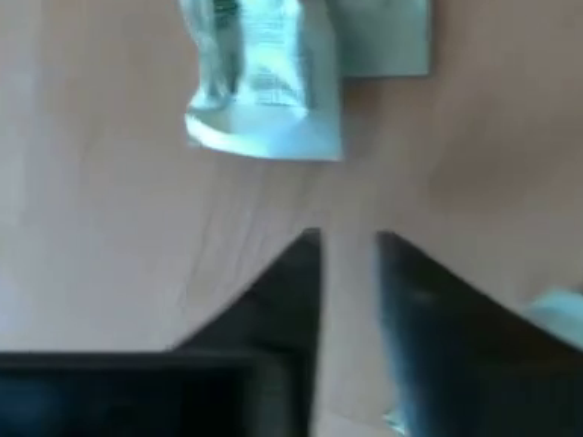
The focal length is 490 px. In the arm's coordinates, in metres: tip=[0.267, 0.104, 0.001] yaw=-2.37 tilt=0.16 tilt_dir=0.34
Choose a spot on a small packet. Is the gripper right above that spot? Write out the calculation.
Small packet: at (265, 105)
Spot straight below the gripper: (358, 243)
Offset right in the picture ≈ -0.020 m
Offset up in the picture ≈ 0.034 m
Picture right, in the arm's axes = (cos(yaw), sin(yaw)) = (cos(-2.37), sin(-2.37)) = (-0.717, -0.697)
Picture up, in the arm's axes = (-sin(yaw), cos(yaw)) = (0.697, -0.717)
Move = offset right × picture right + offset up × picture up = -0.020 × (-0.717, -0.697) + 0.034 × (0.697, -0.717) = (0.038, -0.010) m
Goal = tip + move = (0.267, 0.104) + (0.038, -0.010) = (0.305, 0.094) m
Length of the move = √(0.038² + (-0.010)²) = 0.039 m
Lined up (within 0.02 m)? 0.039 ≥ 0.02, so no
